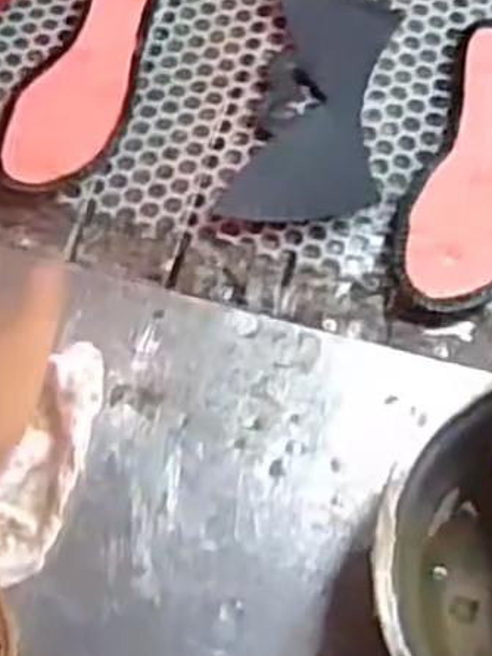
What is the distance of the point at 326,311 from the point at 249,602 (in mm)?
185

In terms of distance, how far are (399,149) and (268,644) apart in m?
0.33

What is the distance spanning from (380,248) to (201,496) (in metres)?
0.20

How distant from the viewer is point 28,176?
0.61 metres

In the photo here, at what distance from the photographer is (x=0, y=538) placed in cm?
49.0

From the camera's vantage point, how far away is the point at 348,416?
1.786 feet

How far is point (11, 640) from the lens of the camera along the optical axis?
46.8 centimetres

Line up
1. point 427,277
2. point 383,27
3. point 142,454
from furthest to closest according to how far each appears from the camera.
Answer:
point 383,27, point 427,277, point 142,454

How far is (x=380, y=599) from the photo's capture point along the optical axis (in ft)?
1.46

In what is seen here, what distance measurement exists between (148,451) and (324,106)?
272 mm

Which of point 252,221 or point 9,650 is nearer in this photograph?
point 9,650

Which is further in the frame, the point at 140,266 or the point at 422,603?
the point at 140,266

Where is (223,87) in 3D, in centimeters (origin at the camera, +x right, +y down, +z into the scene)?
(-1.6, -16.6, 66.4)

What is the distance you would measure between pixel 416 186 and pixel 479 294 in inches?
3.37

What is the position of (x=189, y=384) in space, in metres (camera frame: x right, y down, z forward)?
(-0.032, 0.031, 0.547)

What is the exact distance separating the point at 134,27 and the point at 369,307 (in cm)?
25.3

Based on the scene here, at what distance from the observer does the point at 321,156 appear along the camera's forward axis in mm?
641

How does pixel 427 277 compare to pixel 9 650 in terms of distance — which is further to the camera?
pixel 427 277

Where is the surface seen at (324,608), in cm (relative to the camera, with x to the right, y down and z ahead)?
(3.7, 13.7, 49.9)

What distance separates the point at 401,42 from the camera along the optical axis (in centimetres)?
69.0

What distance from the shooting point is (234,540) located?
0.51 m

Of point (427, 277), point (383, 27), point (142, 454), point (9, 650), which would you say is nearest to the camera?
point (9, 650)

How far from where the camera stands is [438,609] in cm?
49.5
